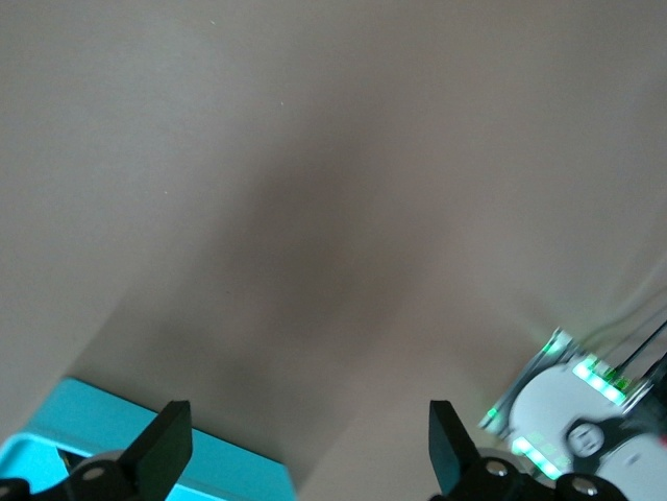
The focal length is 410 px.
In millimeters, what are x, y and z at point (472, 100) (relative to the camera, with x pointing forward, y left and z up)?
(468, -158, 179)

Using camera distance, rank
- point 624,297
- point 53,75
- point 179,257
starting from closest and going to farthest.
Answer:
point 53,75
point 179,257
point 624,297

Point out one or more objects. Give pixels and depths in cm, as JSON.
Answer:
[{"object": "bin", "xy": [93, 413], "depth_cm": 39.2}]

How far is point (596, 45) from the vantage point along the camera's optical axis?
49.2cm

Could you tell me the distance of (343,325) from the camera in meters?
0.508

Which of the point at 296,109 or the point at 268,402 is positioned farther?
the point at 268,402

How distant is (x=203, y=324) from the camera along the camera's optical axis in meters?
0.456

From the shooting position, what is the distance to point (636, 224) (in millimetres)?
602

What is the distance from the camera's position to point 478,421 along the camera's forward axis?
0.632 metres

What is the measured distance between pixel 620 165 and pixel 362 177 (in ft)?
1.259

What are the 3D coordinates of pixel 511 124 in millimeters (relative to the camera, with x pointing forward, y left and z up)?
(491, -213, 159)

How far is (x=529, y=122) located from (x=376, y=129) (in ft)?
0.670

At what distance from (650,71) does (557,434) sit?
0.506m

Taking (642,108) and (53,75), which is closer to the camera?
(53,75)

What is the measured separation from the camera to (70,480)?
0.332 ft

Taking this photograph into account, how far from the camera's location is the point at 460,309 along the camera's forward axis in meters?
0.553

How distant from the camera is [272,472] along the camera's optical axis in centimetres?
51.0

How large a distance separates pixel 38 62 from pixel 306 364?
1.343 feet
